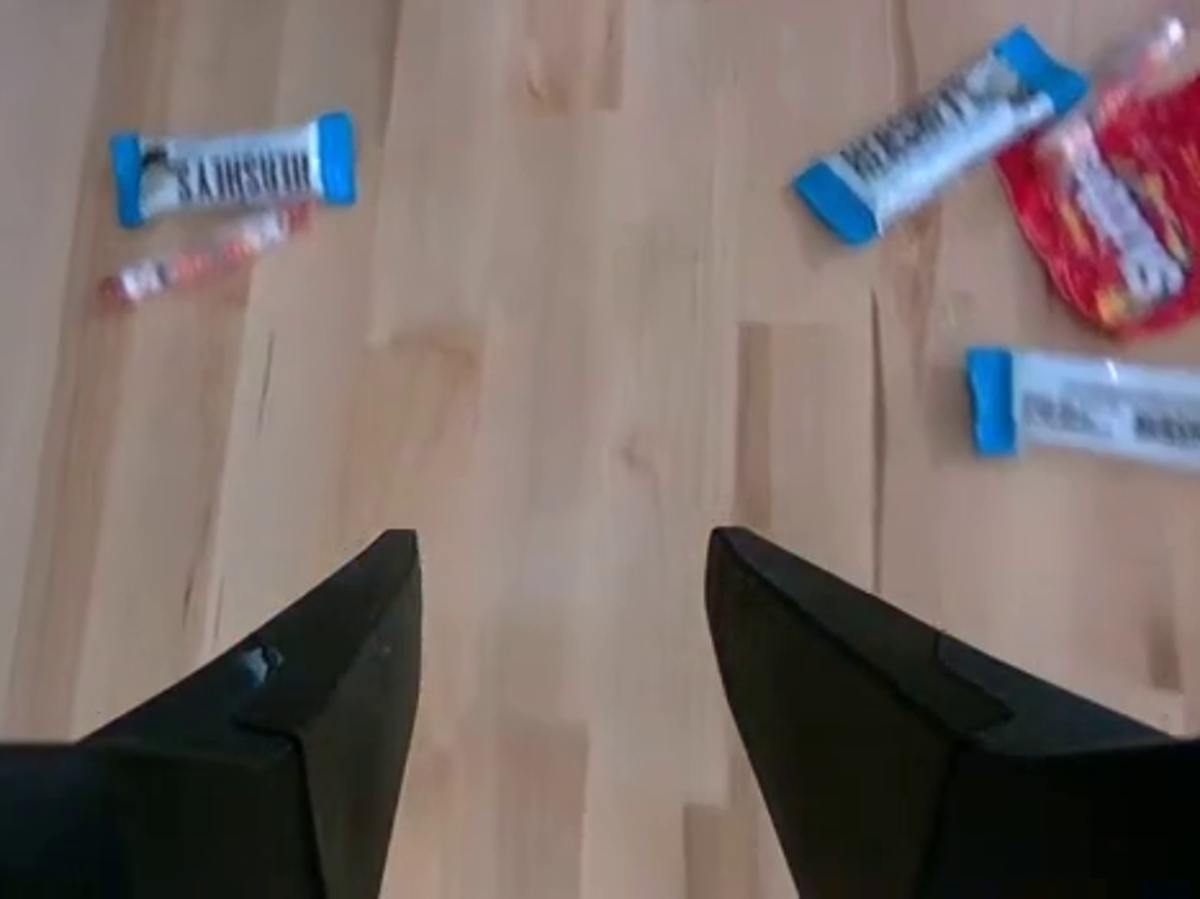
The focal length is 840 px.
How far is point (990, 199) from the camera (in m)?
0.28
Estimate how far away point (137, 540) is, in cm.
29.7
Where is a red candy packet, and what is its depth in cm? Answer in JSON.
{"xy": [1131, 209], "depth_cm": 26.4}
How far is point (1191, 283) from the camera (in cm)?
25.8
